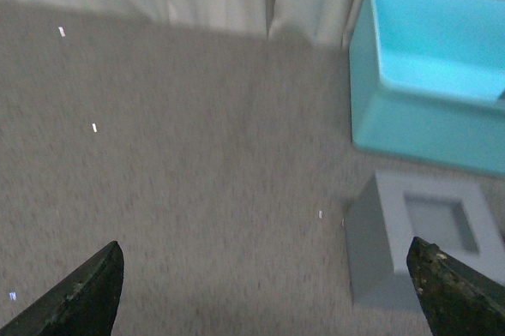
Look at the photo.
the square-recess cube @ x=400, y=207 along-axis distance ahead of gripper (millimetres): 145
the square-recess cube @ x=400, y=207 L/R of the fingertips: right
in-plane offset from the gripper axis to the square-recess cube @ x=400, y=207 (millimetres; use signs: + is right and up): 124, -79
